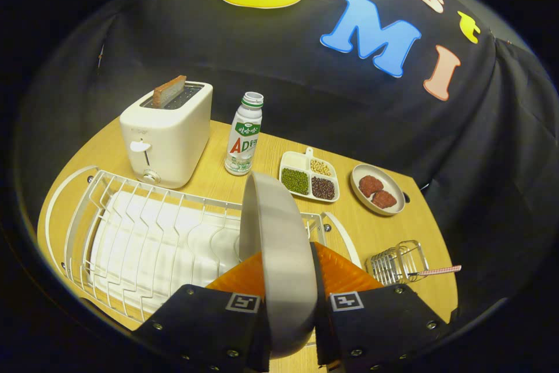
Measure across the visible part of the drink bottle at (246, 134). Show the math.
True span ≈ 5.1 cm
Edge pixels: (230, 130), (258, 137)
Span in pixels = √((258 − 230)² + (137 − 130)²) = 29 px
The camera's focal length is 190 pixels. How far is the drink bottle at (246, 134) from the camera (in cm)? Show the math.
Depth = focal length × true span ÷ span in pixels = 190 × 5.1 ÷ 29 = 33.4 cm
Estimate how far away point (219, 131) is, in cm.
47.2
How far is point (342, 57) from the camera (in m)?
0.50
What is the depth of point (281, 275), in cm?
7.7
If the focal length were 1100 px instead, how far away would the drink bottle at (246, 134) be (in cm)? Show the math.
Depth = focal length × true span ÷ span in pixels = 1100 × 5.1 ÷ 29 = 193.4 cm
